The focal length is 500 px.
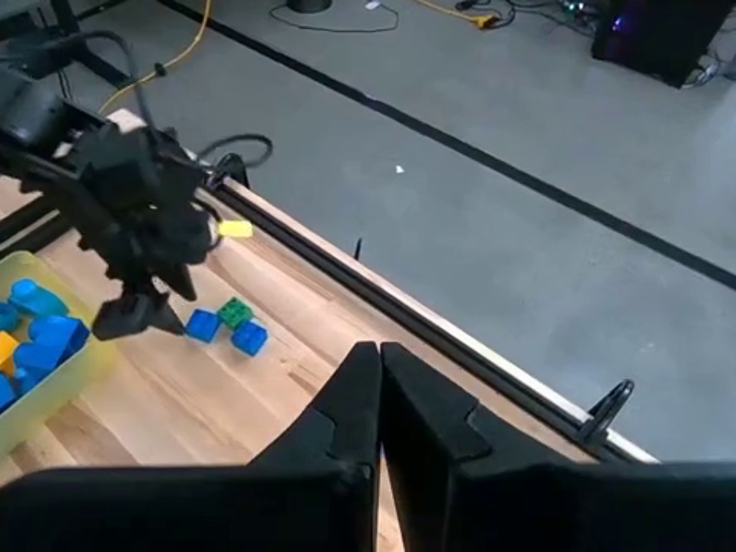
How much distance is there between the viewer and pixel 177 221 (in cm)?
45.0

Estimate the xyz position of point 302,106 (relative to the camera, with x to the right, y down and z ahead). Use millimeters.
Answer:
(-320, -823, 2402)

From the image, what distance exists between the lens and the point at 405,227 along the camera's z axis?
1946mm

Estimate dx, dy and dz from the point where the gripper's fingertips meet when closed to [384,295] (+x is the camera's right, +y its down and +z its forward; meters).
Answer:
(0.016, 0.006, 0.544)

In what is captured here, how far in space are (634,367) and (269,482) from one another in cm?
182.4

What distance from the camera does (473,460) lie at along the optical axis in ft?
0.195

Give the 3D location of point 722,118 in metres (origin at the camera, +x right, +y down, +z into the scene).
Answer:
(1.674, -0.745, 2.452)

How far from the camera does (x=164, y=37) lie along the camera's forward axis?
2.734 meters

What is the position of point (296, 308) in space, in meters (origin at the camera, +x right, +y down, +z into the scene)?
(-0.094, 0.043, 0.644)

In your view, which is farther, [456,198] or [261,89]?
[261,89]

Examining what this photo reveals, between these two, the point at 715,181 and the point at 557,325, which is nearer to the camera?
the point at 557,325

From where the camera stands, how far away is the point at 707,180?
2186 millimetres

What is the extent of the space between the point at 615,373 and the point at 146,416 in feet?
4.871

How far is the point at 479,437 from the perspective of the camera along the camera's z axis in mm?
65

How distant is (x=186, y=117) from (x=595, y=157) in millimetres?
1881

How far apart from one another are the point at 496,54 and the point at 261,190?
1600 millimetres

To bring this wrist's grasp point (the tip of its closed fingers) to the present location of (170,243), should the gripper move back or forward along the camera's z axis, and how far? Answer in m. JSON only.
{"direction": "forward", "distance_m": 0.351}

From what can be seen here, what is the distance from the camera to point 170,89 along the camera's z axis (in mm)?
2448

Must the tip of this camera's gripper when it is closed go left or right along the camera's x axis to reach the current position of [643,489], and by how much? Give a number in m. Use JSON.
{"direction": "right", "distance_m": 0.016}

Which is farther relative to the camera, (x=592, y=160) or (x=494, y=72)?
(x=494, y=72)

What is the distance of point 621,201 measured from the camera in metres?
2.085

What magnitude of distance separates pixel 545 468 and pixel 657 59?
3175 mm

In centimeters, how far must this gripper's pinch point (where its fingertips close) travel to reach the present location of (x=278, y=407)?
48.7

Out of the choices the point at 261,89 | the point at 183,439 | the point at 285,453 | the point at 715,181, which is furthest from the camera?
the point at 261,89

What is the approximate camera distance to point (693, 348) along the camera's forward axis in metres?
1.678

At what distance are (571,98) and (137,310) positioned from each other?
258.2 cm

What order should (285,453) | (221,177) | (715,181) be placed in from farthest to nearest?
(715,181) → (221,177) → (285,453)
